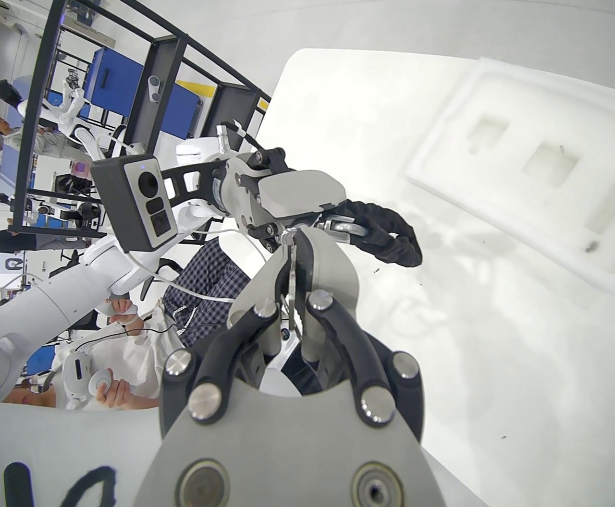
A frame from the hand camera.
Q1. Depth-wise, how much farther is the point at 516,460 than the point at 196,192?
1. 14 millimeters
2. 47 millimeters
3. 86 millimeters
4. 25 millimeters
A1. 2. 47 millimeters

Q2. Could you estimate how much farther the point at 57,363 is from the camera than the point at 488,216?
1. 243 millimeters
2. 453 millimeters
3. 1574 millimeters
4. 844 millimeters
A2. 2. 453 millimeters

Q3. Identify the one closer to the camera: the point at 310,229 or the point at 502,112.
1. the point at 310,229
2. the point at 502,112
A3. 1. the point at 310,229

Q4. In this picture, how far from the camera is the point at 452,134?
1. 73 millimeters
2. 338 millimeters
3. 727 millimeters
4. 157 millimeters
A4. 2. 338 millimeters

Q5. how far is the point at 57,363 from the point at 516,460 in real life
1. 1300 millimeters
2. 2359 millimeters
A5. 1. 1300 millimeters

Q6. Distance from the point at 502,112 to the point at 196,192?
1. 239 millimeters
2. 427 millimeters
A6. 2. 427 millimeters

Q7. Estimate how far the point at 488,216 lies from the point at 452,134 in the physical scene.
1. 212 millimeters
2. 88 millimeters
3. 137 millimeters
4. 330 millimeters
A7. 3. 137 millimeters

